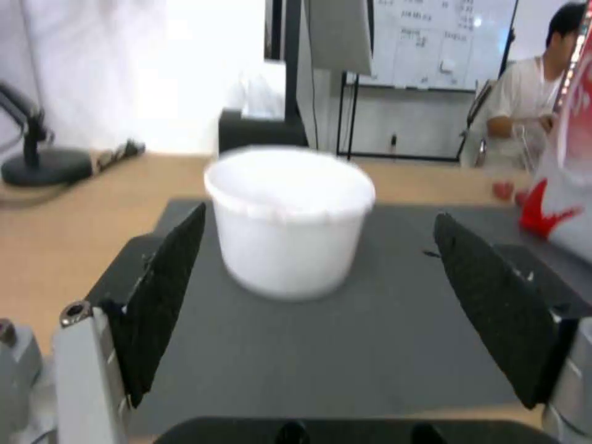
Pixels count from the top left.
Query: Check the photo: how much farther is the surface at x=445, y=73 than the surface at x=589, y=243?
Result: 247.7 centimetres.
Query: So how far away from us is the surface at x=26, y=100 in this picture?
Result: 58.6 centimetres.
Query: Does the surface at x=284, y=172 or the surface at x=222, y=44 sit farther from the camera?
Result: The surface at x=222, y=44.
Query: What distance is the surface at x=402, y=275 from the camera at?
Result: 42.1 centimetres.
Query: Any idea how far the surface at x=26, y=100 is from the surface at x=222, y=44?
Result: 42.1 centimetres.
Query: How far into the scene is the surface at x=63, y=256, counting from the camera?
Result: 38.9 centimetres.
